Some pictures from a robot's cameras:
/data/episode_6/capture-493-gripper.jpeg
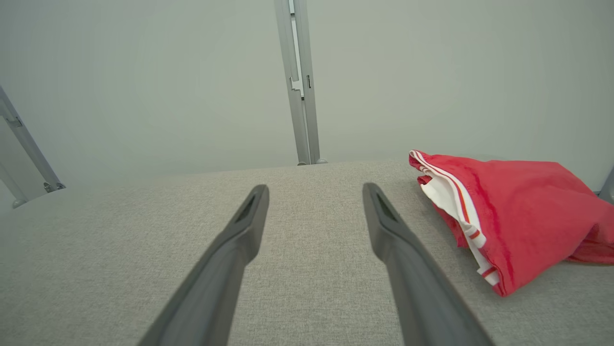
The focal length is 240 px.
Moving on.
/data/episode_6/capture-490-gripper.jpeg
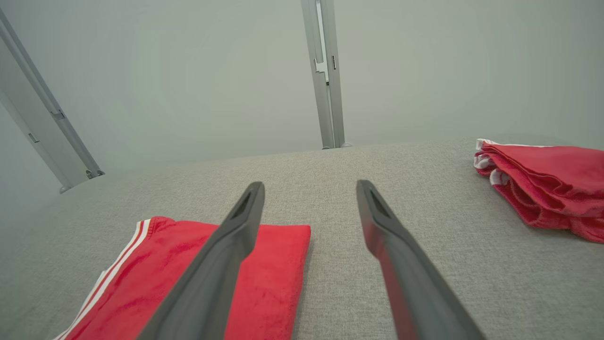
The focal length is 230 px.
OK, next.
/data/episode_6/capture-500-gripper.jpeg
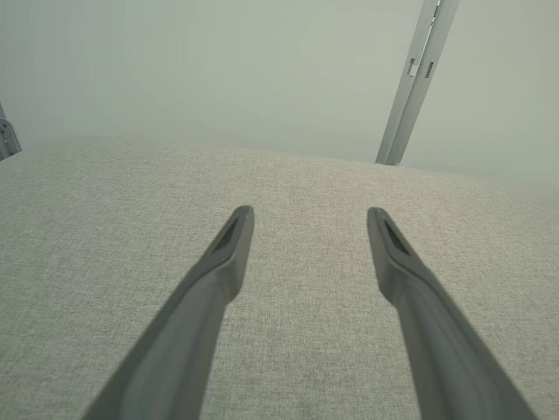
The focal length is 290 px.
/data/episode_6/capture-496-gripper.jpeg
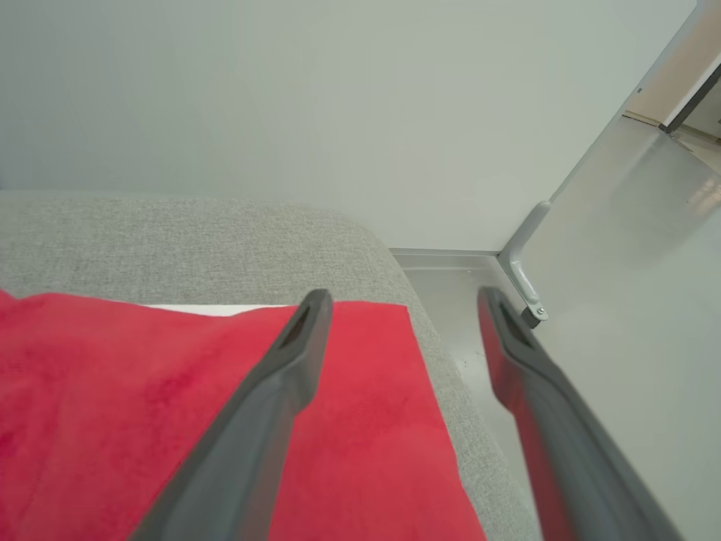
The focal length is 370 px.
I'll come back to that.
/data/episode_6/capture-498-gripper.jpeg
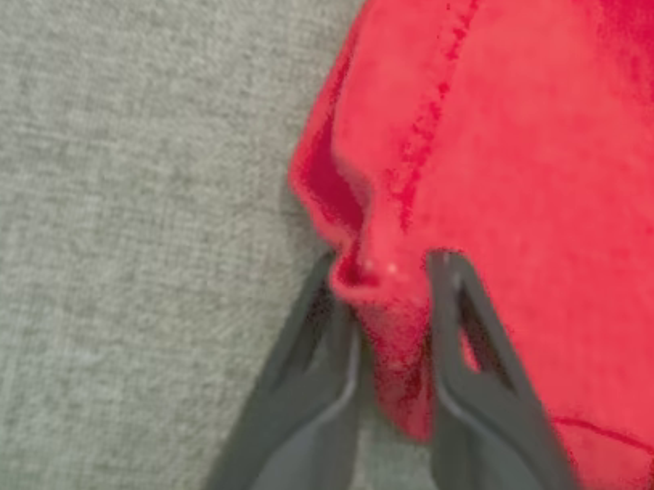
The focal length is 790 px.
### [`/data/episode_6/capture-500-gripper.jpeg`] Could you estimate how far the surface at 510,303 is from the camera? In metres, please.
0.228 m.

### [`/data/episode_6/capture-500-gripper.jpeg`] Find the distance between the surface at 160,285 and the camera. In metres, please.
0.218 m.

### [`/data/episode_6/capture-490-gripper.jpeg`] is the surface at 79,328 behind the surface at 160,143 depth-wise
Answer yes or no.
No.

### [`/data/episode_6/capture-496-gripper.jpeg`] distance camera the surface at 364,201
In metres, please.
0.696 m.

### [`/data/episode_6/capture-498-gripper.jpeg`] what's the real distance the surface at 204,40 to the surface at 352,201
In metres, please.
0.034 m.

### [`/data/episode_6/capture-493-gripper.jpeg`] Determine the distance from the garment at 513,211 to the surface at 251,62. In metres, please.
0.659 m.

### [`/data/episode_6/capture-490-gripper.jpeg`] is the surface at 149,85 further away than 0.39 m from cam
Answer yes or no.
Yes.

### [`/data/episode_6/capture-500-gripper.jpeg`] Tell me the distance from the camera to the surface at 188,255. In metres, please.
0.242 m.

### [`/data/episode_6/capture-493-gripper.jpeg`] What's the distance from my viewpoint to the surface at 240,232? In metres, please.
0.081 m.

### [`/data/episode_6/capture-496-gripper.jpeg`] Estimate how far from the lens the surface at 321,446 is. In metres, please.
0.153 m.

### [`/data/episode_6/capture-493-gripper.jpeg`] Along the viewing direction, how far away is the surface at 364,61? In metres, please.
0.645 m.

